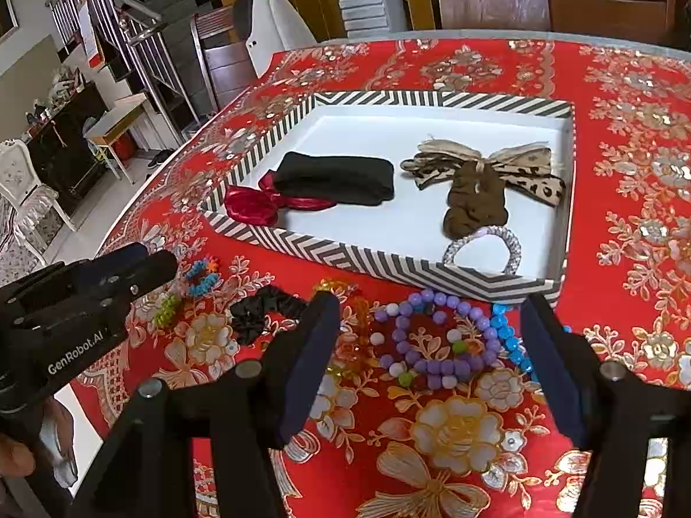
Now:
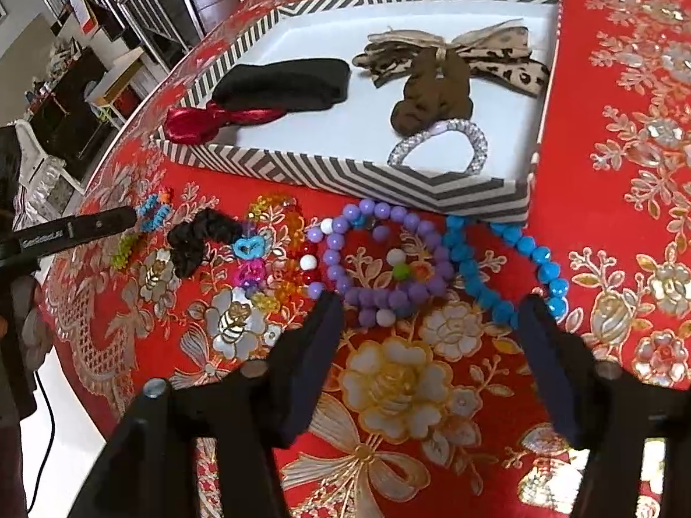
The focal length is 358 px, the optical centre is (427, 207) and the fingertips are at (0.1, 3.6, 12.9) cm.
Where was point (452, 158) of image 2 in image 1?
[492, 257]
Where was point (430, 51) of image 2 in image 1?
[471, 164]
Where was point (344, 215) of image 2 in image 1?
[409, 301]
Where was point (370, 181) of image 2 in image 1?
[436, 277]
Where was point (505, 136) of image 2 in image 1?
[534, 241]
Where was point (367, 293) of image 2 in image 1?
[434, 364]
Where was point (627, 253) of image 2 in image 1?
[626, 326]
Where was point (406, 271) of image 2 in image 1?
[464, 347]
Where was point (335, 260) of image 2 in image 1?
[403, 338]
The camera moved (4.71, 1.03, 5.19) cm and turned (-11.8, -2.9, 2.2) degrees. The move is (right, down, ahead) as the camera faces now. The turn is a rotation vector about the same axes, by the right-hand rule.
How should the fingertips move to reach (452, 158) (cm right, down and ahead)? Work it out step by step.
In image 1: (492, 257)
Lens distortion: small
Without the rotation = (492, 257) rotated by (11.8, 2.9, -2.2) degrees = (511, 180)
Parallax in x = 511 − 452 = 59 px
Pixels from centre = 511 − 427 = 84 px
Depth = (focal length × move right − pixels from centre × move ahead) ÷ parallax = (358 × 4.71 − 84 × 5.19) ÷ 59 = (1686.18 − 435.96) ÷ 59 = 1250.22 ÷ 59 = 21.2 cm
Right of the camera = (x − centre x) × depth ÷ focal length = (452 − 427) × 21.2 ÷ 358 = 1.5 cm
Down from the camera = (y − centre y) × depth ÷ focal length = (158 − 207) × 21.2 ÷ 358 = -2.9 cm
From the fingertips = (right, down, depth) − fingertips = (1.5, -2.9, 21.2) − (0.1, 3.6, 12.9) = (1.4, -6.5, 8.3) cm
If I closed now, would that point be between the fingertips? no
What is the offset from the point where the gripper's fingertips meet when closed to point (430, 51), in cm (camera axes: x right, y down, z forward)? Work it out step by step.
In image 1: (471, 164)
Lens distortion: small
Without the rotation = (471, 164) rotated by (11.8, 2.9, -2.2) degrees = (489, 83)
Parallax in x = 489 − 430 = 59 px
Pixels from centre = 489 − 427 = 62 px
Depth = (focal length × move right − pixels from centre × move ahead) ÷ parallax = (358 × 4.71 − 62 × 5.19) ÷ 59 = (1686.18 − 321.78) ÷ 59 = 1364.4 ÷ 59 = 23.1 cm
Right of the camera ≈ 0.3 cm
Down from the camera ≈ -10.8 cm
From the fingertips = (right, down, depth) − fingertips = (0.3, -10.8, 23.1) − (0.1, 3.6, 12.9) = (0.2, -14.4, 10.2) cm
If I closed now, would that point be between the fingertips? no
